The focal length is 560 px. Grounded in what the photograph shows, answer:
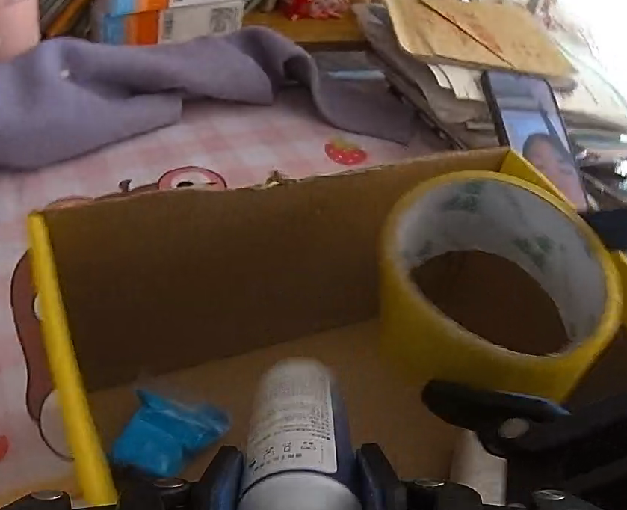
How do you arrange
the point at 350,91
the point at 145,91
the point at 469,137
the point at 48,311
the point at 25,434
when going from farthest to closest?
the point at 350,91 → the point at 469,137 → the point at 145,91 → the point at 25,434 → the point at 48,311

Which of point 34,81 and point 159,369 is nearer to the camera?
point 159,369

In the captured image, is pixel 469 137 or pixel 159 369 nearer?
pixel 159 369

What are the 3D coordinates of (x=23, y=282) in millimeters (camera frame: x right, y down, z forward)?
(-177, 13, 310)

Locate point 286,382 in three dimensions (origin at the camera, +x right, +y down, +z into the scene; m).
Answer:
(-0.007, 0.033, 0.143)

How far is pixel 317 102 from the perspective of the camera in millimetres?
497

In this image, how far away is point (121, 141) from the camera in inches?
17.13

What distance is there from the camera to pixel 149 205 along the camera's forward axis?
205 mm

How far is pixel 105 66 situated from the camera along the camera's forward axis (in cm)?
41.0

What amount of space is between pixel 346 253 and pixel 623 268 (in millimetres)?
135

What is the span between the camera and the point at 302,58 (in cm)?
48.5

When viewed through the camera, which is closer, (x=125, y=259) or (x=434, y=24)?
(x=125, y=259)

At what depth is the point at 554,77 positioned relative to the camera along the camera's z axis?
18.73 inches

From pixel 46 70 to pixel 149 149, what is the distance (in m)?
0.107

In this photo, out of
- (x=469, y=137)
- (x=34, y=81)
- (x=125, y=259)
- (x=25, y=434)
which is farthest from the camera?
(x=469, y=137)

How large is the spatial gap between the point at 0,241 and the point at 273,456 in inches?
11.61

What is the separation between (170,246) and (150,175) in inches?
8.02

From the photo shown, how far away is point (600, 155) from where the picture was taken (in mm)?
517

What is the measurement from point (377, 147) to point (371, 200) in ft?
0.817

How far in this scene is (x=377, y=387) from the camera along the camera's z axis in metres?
0.296

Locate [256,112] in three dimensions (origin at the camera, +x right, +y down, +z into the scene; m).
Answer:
(-0.052, -0.132, 0.504)

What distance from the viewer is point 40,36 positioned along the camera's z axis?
1.574 feet

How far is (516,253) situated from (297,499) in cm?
15.5
